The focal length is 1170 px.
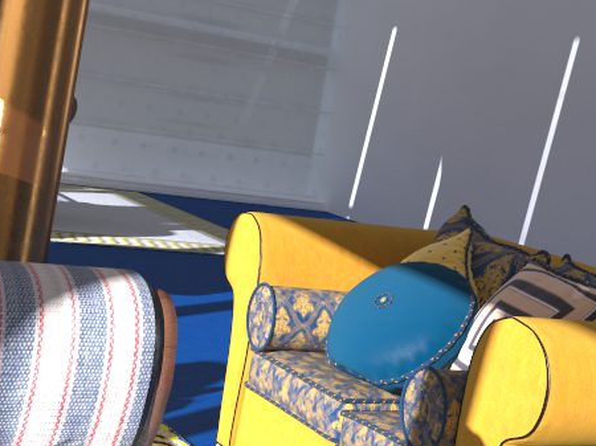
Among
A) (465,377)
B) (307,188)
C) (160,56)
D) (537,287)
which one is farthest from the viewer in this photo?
(307,188)

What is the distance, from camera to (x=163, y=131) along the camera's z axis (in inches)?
499

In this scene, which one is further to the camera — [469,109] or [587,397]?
[469,109]

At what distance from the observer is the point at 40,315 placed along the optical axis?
139cm

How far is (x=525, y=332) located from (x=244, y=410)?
149 centimetres

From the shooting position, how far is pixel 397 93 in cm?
1232

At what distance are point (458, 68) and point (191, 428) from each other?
7629 mm

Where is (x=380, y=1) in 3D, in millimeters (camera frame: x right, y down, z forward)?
(905, -2436, 12801)

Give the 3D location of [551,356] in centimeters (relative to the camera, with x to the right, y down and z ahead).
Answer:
(55, 29, 254)

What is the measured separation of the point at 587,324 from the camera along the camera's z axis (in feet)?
8.84

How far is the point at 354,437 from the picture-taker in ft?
10.5

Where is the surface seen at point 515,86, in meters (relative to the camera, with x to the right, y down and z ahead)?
(1.99, -1.25, 10.57)

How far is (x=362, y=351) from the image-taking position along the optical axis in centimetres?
333

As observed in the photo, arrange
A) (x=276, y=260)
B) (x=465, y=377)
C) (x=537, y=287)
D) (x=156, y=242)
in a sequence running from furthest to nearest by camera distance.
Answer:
1. (x=156, y=242)
2. (x=276, y=260)
3. (x=537, y=287)
4. (x=465, y=377)

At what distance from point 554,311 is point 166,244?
5893 millimetres

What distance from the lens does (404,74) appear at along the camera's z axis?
1224 cm

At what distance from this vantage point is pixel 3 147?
575 centimetres

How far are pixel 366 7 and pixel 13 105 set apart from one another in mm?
7861

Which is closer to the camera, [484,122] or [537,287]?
[537,287]

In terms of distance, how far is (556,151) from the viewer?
999 centimetres

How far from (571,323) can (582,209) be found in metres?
7.19

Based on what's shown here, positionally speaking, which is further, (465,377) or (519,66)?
(519,66)

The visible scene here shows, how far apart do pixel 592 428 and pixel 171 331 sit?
1431 millimetres
